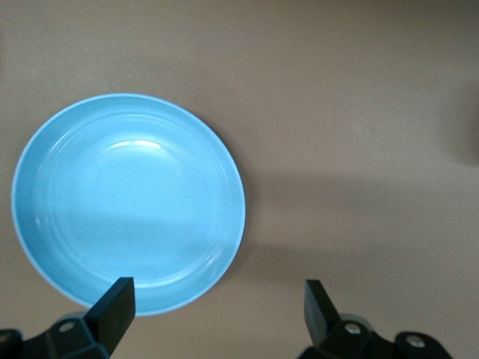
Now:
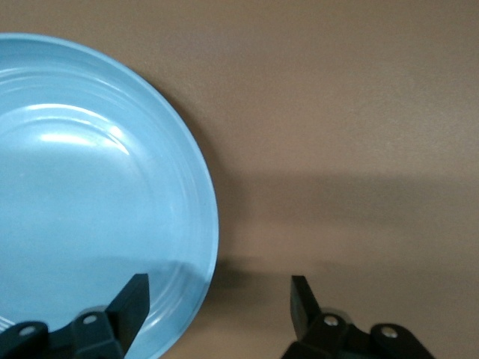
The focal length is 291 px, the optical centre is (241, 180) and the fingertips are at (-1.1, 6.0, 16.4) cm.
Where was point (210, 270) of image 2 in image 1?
[238, 241]
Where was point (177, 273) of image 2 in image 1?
[214, 241]
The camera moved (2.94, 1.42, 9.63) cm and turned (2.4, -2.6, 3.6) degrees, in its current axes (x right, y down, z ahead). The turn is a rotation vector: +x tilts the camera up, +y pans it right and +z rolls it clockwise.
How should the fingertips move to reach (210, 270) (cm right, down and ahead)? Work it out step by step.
Match in image 1: (238, 241)
Lens distortion: small
With the camera's turn undone = (238, 241) rotated by (-2.4, 2.6, -3.6) degrees = (256, 254)
Shift in x = 256 - 210 = 46 px
Pixels from centre = 256 - 241 = 15 px
Depth = (focal length × move right - pixels from centre × move ahead) / shift = (291 × 2.94 - 15 × 9.63) / 46 = (855.54 - 144.45) / 46 = 711.09 / 46 = 15.5 cm
Right of the camera = (x - centre x) × depth / focal length = (210 - 241) × 15.5 / 291 = -1.7 cm
Down from the camera = (y - centre y) × depth / focal length = (270 - 180) × 15.5 / 291 = 4.8 cm
Offset = (right, down, depth) - fingertips = (-1.7, 4.8, 15.5) - (-1.1, 6.0, 16.4) = (-0.6, -1.2, -0.9) cm
Between the fingers? maybe
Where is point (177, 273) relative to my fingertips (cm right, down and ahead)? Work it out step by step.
Match in image 1: (214, 241)
Lens distortion: small
With the camera's turn undone = (214, 241) rotated by (-2.4, 2.6, -3.6) degrees = (231, 255)
Shift in x = 231 - 177 = 54 px
Pixels from centre = 231 - 241 = -10 px
Depth = (focal length × move right - pixels from centre × move ahead) / shift = (291 × 2.94 - (-10) × 9.63) / 54 = (855.54 - (-96.3)) / 54 = 951.84 / 54 = 17.6 cm
Right of the camera = (x - centre x) × depth / focal length = (177 - 241) × 17.6 / 291 = -3.9 cm
Down from the camera = (y - centre y) × depth / focal length = (273 - 180) × 17.6 / 291 = 5.6 cm
Offset = (right, down, depth) - fingertips = (-3.9, 5.6, 17.6) - (-1.1, 6.0, 16.4) = (-2.8, -0.4, 1.2) cm
Between the fingers? maybe
